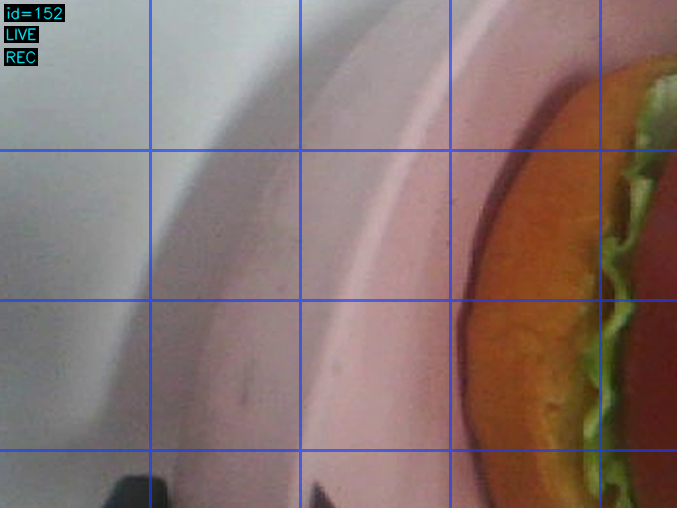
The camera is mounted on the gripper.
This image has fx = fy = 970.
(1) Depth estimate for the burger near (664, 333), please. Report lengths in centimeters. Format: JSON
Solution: {"estimate_cm": 14.4}
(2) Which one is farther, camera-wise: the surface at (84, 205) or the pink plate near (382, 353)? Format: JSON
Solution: {"estimate": "pink plate near (382, 353)"}
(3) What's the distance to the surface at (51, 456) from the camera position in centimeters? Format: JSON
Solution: {"estimate_cm": 12.9}
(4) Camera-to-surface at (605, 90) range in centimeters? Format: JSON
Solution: {"estimate_cm": 16.3}
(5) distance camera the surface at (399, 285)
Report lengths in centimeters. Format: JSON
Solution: {"estimate_cm": 15.2}
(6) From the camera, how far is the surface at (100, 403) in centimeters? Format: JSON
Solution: {"estimate_cm": 13.4}
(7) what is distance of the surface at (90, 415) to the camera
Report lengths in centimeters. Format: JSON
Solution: {"estimate_cm": 13.3}
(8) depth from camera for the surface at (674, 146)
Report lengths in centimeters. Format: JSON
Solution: {"estimate_cm": 15.1}
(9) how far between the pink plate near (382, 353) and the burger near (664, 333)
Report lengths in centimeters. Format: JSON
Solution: {"estimate_cm": 3.9}
